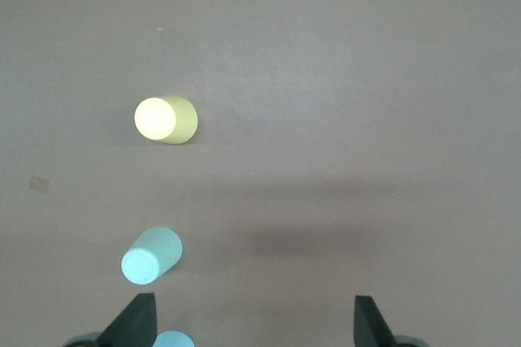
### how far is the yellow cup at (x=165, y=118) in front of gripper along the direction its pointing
12.0 inches

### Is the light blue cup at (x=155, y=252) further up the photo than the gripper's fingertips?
yes

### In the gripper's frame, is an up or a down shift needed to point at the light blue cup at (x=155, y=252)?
down

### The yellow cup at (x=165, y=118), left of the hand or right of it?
left

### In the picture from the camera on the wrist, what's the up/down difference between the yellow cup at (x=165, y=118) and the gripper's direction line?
up by 4.3 inches

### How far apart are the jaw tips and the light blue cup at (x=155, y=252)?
14.8 inches

